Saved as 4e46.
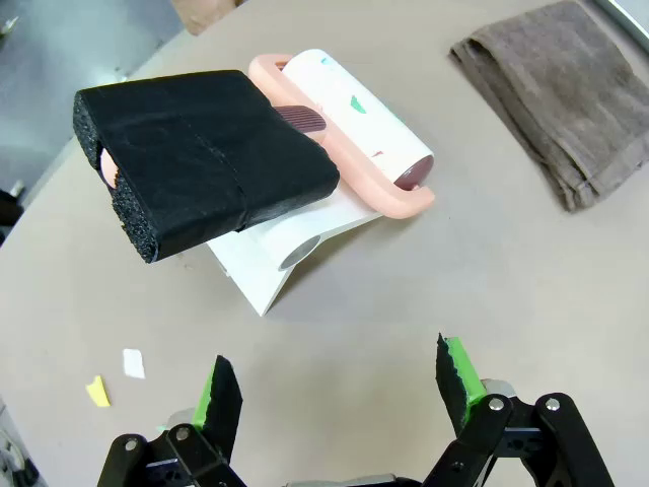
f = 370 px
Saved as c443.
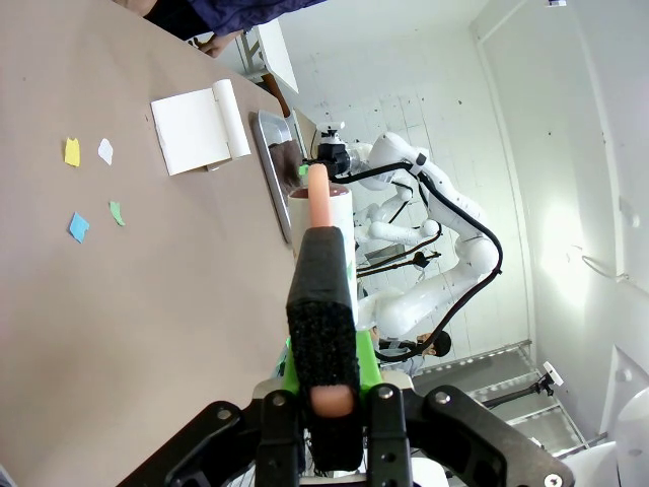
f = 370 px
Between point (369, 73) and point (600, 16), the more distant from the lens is point (369, 73).
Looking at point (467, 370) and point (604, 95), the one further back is point (467, 370).
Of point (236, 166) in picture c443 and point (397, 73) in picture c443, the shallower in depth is point (236, 166) in picture c443.
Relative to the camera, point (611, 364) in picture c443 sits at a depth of 88.4 inches.
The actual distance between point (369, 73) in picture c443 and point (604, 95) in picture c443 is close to 110.7 inches.
